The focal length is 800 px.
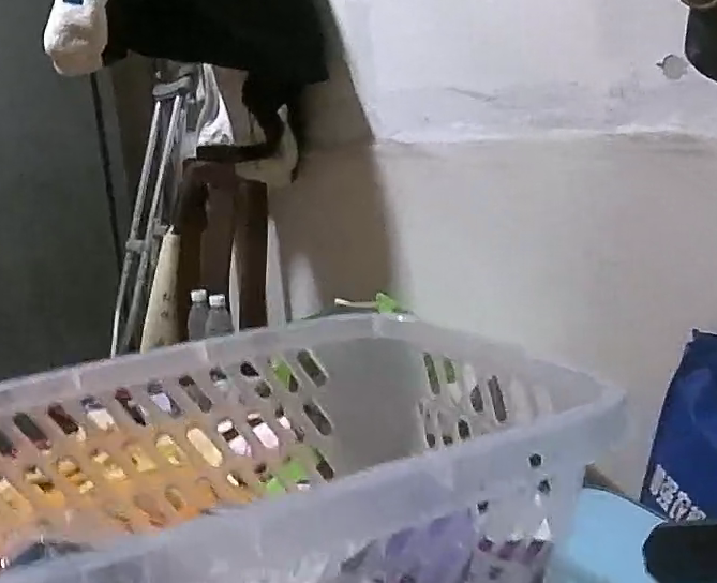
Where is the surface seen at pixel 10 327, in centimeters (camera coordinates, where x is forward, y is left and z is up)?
(248.1, 114.7, -9.3)

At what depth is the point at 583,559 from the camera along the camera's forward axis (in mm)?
419

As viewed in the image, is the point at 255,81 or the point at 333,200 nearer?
the point at 255,81

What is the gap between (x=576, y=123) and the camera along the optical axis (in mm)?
964

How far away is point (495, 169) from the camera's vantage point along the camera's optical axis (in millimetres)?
1100

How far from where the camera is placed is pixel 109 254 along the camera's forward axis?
2.697 meters

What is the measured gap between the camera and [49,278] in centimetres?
256.1

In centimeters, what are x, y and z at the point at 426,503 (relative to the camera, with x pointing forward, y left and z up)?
(22.9, -2.1, -6.1)

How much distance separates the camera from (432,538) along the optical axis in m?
0.251

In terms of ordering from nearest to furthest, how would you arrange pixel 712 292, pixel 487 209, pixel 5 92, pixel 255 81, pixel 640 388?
pixel 712 292, pixel 640 388, pixel 487 209, pixel 255 81, pixel 5 92

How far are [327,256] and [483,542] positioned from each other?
1275 millimetres

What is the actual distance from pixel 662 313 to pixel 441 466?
2.432 feet

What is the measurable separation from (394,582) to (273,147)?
4.111ft

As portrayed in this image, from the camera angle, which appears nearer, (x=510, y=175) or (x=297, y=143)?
(x=510, y=175)

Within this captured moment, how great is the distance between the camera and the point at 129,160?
105.69 inches

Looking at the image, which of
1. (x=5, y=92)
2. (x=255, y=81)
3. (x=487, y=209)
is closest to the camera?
(x=487, y=209)

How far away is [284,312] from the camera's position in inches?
67.72

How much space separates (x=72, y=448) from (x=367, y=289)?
1106mm

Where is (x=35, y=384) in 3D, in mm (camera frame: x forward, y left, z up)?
(338, 145, -39)

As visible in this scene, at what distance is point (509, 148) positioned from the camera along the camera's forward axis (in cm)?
107.0

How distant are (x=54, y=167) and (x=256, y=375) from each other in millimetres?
2402

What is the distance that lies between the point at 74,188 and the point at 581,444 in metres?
2.588

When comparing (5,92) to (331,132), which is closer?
(331,132)
